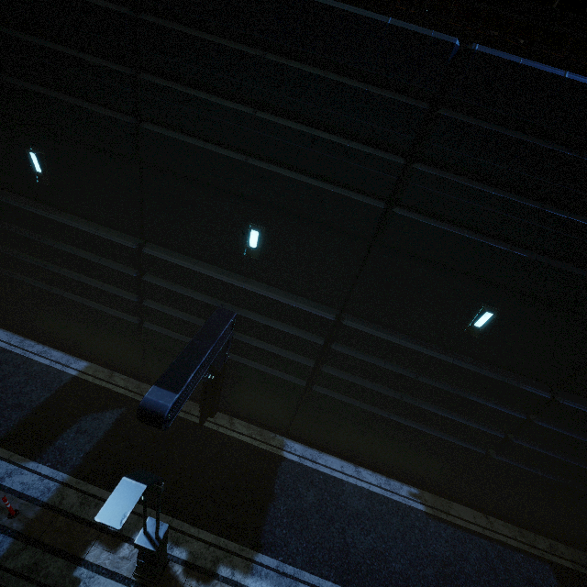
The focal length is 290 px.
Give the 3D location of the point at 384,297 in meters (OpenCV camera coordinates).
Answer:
(2.36, 0.11, 7.58)

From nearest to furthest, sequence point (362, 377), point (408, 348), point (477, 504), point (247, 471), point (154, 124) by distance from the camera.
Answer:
point (154, 124) < point (408, 348) < point (362, 377) < point (247, 471) < point (477, 504)

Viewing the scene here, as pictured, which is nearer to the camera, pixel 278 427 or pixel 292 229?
pixel 292 229

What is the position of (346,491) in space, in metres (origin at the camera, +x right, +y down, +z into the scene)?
(1.82, 6.82, 10.12)

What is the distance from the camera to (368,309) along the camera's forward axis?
25.8 feet

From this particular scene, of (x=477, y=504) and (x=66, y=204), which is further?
(x=477, y=504)

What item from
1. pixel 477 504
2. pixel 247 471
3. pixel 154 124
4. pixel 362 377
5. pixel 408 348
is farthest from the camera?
pixel 477 504

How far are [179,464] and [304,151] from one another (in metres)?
9.88

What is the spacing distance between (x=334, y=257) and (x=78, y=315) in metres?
9.15

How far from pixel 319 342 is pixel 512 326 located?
15.9ft

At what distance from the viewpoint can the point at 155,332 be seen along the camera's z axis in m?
9.80

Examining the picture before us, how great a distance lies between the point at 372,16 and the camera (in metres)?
4.91

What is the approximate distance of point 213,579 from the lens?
7.48 metres

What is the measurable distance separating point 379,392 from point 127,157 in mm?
9382

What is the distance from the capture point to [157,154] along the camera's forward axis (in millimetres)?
6836

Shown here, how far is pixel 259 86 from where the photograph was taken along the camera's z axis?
18.8 ft

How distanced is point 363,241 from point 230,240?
3.42 metres

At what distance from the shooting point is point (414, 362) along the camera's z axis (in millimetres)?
8109

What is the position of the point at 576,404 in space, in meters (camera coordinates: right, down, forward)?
(7.42, 2.90, 7.70)

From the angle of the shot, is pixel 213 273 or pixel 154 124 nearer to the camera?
pixel 154 124

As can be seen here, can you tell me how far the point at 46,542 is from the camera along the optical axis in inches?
285

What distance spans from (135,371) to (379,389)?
9.15m

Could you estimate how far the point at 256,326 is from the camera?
8.73 meters
